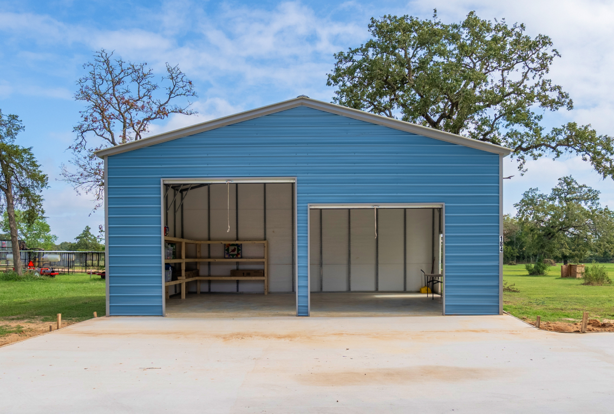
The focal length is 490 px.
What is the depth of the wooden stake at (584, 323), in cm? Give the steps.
Endpoints: (586, 311), (583, 333)
Real size ≈ 36.7 cm
Apparent size = √((586 - 583)² + (333 - 311)²) = 22 px
Depth = focal length · real size / apparent size = 490 · 36.7 / 22 = 817.4 cm
